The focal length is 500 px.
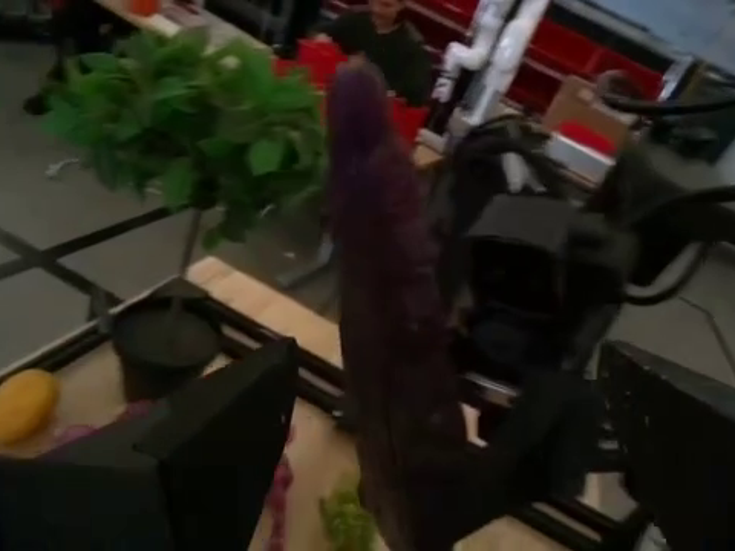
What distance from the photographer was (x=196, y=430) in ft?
0.218

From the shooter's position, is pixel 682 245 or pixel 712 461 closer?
pixel 712 461

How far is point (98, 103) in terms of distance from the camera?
0.407 metres

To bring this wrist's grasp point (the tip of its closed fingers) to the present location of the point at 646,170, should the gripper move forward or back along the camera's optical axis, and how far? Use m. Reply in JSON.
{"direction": "forward", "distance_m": 0.125}

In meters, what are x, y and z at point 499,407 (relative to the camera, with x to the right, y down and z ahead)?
(0.064, 0.064, 0.234)

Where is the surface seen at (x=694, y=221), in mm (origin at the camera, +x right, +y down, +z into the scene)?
(158, -26, 225)

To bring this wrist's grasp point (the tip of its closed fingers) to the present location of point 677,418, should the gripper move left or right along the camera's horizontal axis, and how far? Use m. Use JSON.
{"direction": "right", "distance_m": 0.032}

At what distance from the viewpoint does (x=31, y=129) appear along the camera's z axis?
2.811 metres

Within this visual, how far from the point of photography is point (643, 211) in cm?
23.1

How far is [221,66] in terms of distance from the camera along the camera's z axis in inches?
17.25

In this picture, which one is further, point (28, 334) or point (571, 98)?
point (571, 98)

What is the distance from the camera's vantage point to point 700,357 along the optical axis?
3.382 meters

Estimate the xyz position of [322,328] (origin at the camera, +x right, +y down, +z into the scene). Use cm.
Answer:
(-7.5, 9.0, 85.5)

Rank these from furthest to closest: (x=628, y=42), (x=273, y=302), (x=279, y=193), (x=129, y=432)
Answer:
(x=628, y=42) > (x=273, y=302) > (x=279, y=193) > (x=129, y=432)

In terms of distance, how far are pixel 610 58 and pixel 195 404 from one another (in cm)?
492.9

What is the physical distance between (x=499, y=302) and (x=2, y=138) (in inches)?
123.34

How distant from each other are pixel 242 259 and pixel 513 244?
2.400m

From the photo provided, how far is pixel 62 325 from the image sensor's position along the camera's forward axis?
179.4 centimetres

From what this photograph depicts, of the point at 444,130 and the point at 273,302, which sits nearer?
the point at 273,302

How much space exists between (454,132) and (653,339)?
2.289 metres

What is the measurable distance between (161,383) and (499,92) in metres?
1.934

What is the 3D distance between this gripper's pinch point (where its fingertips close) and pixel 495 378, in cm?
13.6

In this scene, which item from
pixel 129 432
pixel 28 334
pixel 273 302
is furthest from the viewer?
pixel 28 334

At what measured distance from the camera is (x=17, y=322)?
1.742 meters

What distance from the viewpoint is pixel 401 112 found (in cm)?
202.0

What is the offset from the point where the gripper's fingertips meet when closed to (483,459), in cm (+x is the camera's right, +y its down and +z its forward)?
(2.2, 4.6, 6.6)

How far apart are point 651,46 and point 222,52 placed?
498.1 cm
